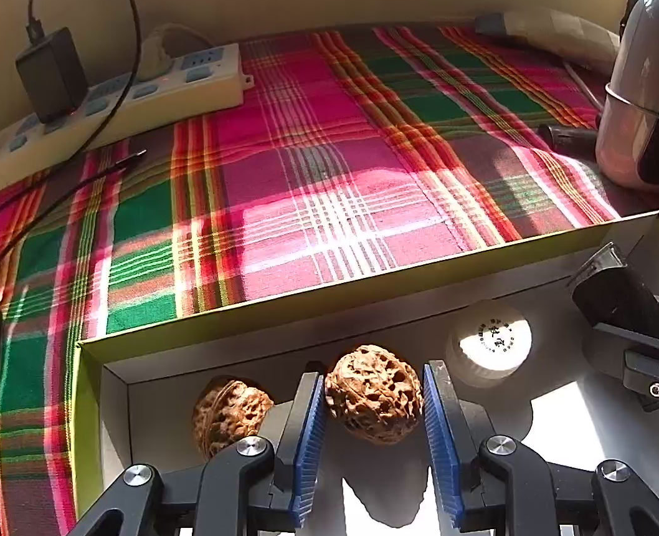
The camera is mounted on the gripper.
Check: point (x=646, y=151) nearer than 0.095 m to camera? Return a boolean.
False
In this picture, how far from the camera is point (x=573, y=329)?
0.133 m
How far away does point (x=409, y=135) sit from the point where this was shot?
0.218 m
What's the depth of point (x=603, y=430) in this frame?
0.107 m
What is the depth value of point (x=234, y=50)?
0.263 m
